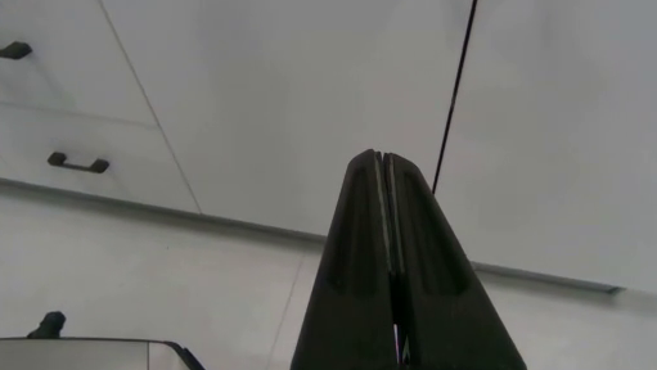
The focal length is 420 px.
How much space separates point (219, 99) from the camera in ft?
1.77

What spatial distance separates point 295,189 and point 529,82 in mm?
361

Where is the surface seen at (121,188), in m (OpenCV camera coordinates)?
(-0.365, 0.006, 0.766)

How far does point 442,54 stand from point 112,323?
707mm

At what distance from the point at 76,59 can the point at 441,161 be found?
1.574 ft

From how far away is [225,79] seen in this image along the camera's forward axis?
50.9 centimetres

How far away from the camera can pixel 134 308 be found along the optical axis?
0.78 meters

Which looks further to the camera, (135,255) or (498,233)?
(135,255)

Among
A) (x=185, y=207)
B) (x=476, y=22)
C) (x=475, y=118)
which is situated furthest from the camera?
(x=185, y=207)

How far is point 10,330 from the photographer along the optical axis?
2.507ft

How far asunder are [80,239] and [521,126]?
0.84m

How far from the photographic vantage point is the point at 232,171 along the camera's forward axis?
650 millimetres

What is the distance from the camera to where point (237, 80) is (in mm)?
507

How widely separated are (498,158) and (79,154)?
65.2 centimetres

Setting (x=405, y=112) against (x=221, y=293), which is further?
(x=221, y=293)

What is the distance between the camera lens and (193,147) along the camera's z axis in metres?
0.62

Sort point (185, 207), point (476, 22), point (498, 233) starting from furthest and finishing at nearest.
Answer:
1. point (185, 207)
2. point (498, 233)
3. point (476, 22)

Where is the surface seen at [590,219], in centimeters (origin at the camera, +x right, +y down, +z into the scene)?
(36.2, 4.7, 56.3)

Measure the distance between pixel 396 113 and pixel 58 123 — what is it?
51.7 centimetres

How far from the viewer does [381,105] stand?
49.1 cm

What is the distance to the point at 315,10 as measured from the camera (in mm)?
415

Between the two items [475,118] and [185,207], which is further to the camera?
[185,207]

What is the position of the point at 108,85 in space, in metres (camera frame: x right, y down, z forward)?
(-0.287, -0.131, 0.565)
